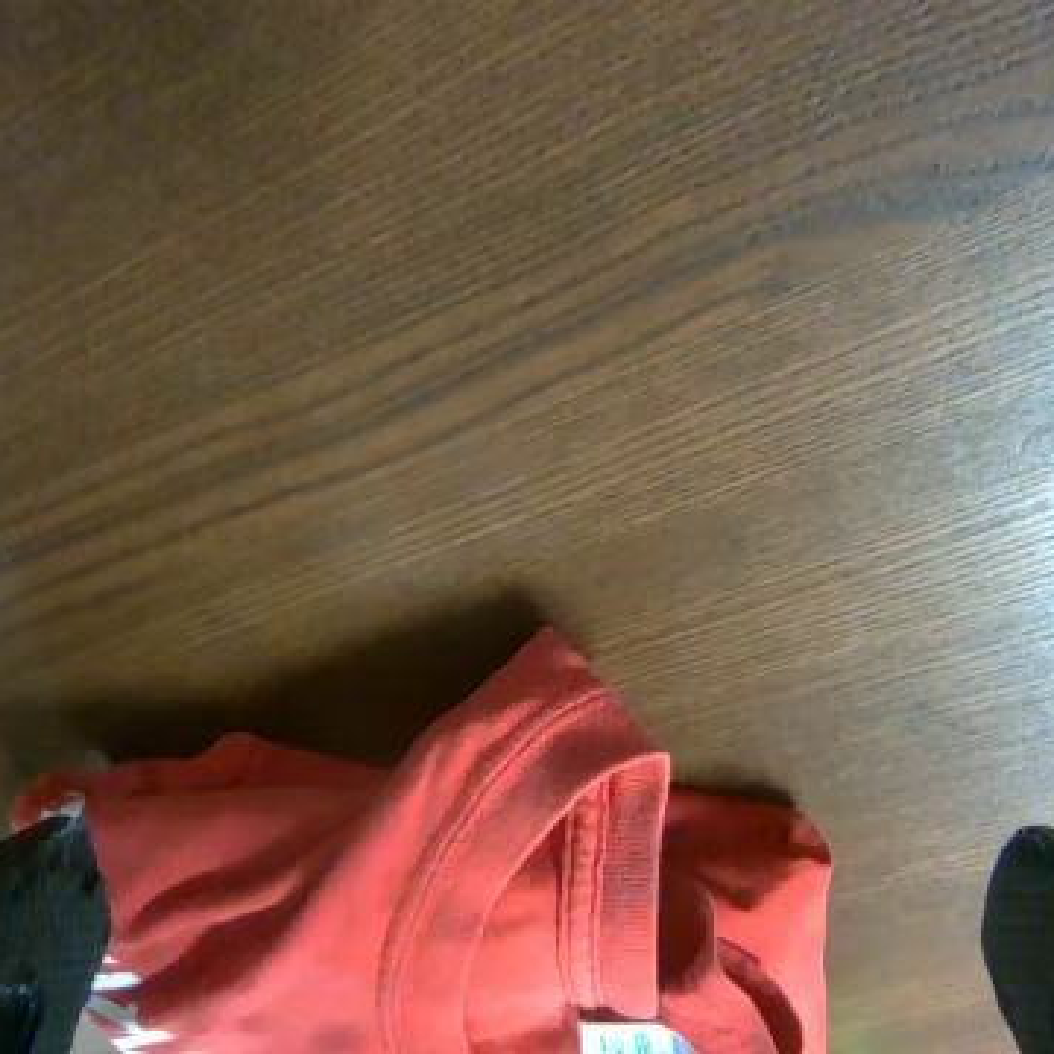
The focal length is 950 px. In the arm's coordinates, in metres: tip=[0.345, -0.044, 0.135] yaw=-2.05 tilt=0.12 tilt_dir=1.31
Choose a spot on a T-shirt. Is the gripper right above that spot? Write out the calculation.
T-shirt: pixel (466, 903)
Going straight down, the gripper lands at: (619, 401)
Error right in the image: about -0.030 m
Error up in the image: about -0.114 m
Image right, in the arm's axes = (cos(yaw), sin(yaw)) = (cos(-2.05), sin(-2.05)) = (-0.461, -0.887)
Image up, in the arm's axes = (-sin(yaw), cos(yaw)) = (0.887, -0.461)
Move = error right * image right + error up * image up = -0.030 * (-0.461, -0.887) + (-0.114) * (0.887, -0.461) = (-0.087, 0.079) m
Target = tip + move = (0.345, -0.044) + (-0.087, 0.079) = (0.258, 0.035) m
Distance to move = sqrt((-0.087)^2 + 0.079^2) = 0.118 m
Lined up (within 0.02 m)? 0.118 >= 0.02, so no
